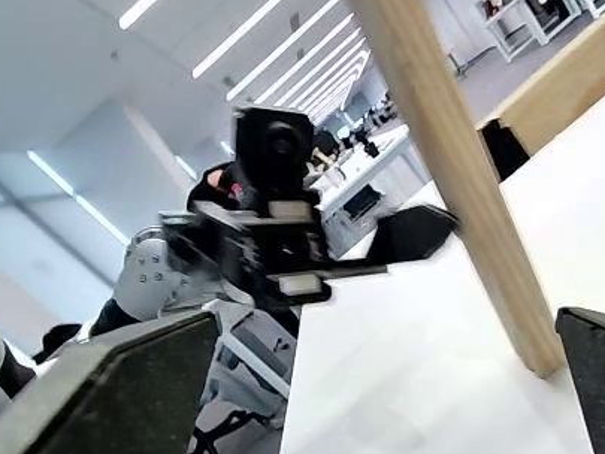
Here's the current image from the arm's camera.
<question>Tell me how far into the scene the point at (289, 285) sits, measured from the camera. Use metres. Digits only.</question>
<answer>0.255</answer>
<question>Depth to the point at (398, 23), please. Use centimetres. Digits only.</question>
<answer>18.3</answer>
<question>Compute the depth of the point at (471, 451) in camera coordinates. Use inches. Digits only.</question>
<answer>7.9</answer>
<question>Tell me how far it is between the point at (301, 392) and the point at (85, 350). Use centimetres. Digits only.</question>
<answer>38.7</answer>
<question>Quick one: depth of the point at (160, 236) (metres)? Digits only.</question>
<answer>0.339</answer>
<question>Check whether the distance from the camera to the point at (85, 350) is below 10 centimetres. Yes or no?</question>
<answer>Yes.</answer>
